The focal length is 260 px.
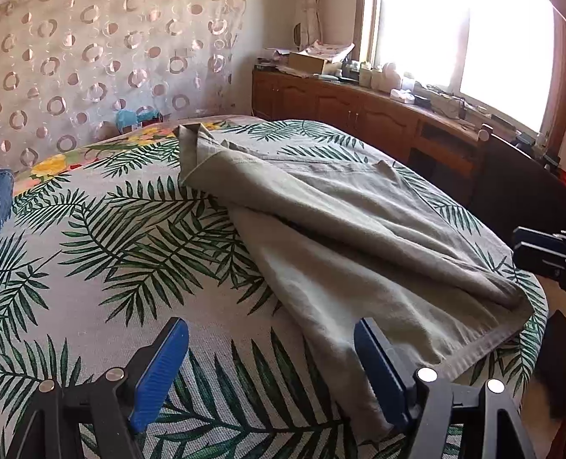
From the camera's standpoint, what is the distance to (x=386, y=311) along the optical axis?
13.5 centimetres

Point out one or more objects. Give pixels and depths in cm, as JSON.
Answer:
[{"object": "bed cover", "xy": [116, 242], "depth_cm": 17.0}]

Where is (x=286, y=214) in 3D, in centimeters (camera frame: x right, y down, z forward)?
(0.2, -1.0, 17.8)

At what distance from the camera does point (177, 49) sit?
4.886 ft

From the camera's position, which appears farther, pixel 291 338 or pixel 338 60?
pixel 338 60

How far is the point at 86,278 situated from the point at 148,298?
2.15 inches

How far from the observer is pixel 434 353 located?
0.376 feet

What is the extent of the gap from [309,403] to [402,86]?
65.36 inches

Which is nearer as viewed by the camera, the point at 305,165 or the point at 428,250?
the point at 428,250

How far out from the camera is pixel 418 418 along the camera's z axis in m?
0.051

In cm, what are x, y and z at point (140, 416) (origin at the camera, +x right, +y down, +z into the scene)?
(-4.1, 5.3, 5.3)

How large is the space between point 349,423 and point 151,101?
210.4cm

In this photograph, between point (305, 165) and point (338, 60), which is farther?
point (338, 60)

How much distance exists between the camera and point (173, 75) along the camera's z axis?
1.597m

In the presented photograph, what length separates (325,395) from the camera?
0.107 meters

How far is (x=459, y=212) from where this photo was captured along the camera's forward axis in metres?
0.254

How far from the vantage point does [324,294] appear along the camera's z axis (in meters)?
0.143

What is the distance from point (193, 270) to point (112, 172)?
196 millimetres
